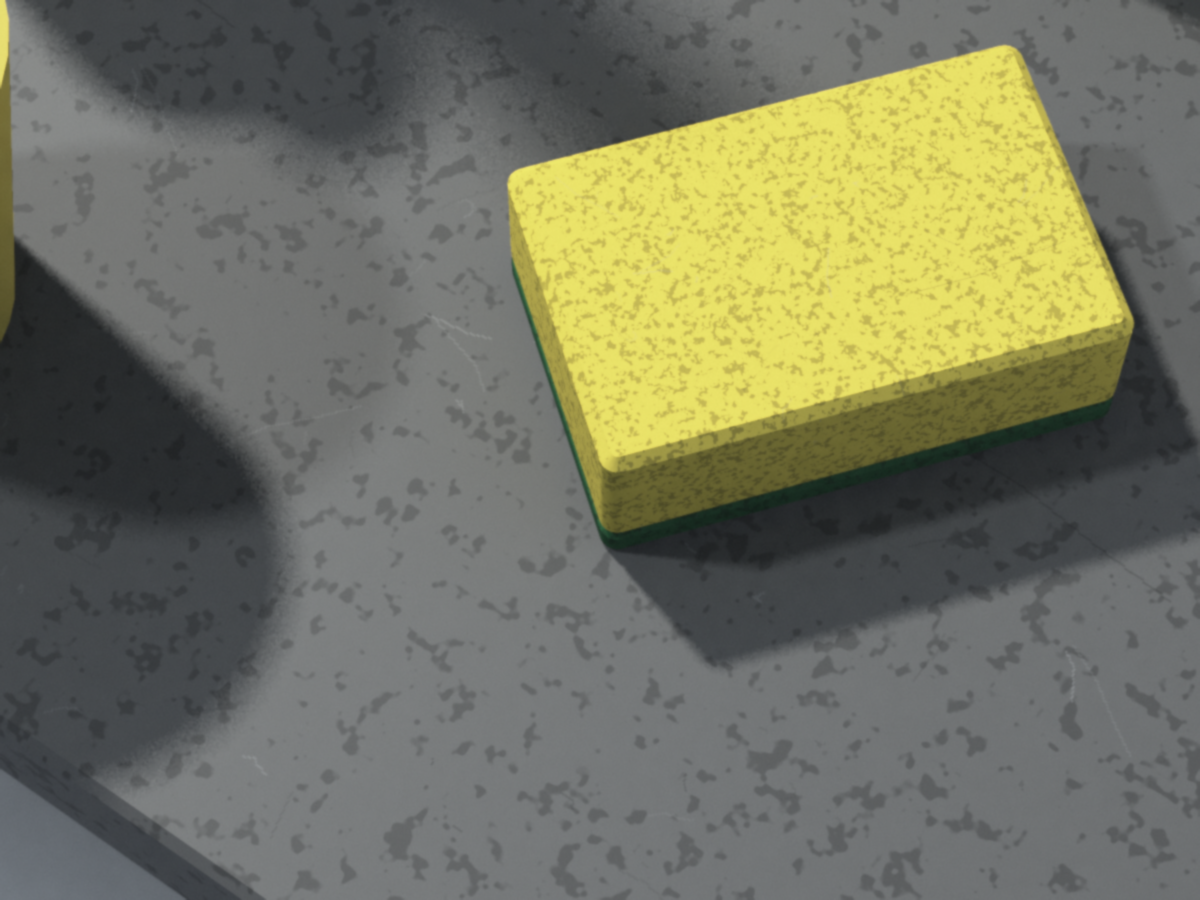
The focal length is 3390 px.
What's the camera's distance to pixel (886, 176)?
60.2 centimeters.
How much distance separates the camera from pixel (284, 778)?
58.7 centimeters.
Camera distance of the sponge near (815, 295)?
59.1 centimeters.
Taking 77 centimeters as the threshold, is pixel (502, 522) beyond it from the camera?
Nope.
For this image, is pixel (988, 403) less than 40 centimeters away from the camera?
Nope.
Tell me the distance between the camera and pixel (1020, 298).
59.1 centimeters.
depth of pixel (1092, 345)
58.9 centimeters.
